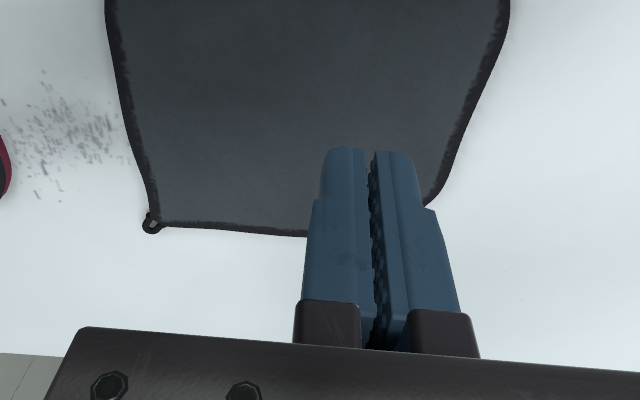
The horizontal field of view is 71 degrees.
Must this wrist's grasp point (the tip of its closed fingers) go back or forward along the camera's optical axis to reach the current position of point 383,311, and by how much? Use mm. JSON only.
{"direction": "back", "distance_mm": 44}

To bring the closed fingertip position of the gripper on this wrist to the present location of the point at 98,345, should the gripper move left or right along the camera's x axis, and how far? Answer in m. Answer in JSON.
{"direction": "left", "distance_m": 0.043}

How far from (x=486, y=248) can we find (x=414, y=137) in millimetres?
117

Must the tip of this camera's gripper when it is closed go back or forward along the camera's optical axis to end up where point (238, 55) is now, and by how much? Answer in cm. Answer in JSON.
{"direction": "forward", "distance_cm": 9.3}

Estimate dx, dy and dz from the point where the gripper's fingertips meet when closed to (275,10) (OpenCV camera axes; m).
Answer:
(-0.032, -0.089, 0.078)

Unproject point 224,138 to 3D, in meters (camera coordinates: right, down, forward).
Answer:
(-0.055, -0.036, 0.258)

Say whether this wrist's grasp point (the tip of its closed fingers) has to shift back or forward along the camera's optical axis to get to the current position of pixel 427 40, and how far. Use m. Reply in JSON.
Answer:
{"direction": "forward", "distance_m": 0.085}

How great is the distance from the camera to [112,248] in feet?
1.09

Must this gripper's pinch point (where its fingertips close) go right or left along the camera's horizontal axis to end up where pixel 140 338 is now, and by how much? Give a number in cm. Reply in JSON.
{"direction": "left", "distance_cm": 3.7}

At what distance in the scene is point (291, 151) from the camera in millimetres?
263

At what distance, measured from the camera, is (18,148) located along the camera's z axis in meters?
0.27

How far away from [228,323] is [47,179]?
18.9 centimetres

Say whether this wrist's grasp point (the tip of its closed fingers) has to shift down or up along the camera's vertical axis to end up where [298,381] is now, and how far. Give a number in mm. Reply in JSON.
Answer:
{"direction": "down", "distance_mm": 25}

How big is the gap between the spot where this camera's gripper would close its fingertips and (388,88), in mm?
121

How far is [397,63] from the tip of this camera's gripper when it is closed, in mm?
119

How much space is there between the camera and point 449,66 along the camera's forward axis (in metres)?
0.22

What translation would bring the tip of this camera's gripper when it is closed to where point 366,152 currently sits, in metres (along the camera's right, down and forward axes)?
(0.016, -0.028, 0.131)

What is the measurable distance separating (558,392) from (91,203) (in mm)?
305

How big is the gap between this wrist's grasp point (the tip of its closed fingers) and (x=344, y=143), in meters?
0.13

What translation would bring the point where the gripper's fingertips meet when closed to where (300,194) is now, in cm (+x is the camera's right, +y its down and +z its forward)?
(-2.4, -0.4, 15.5)
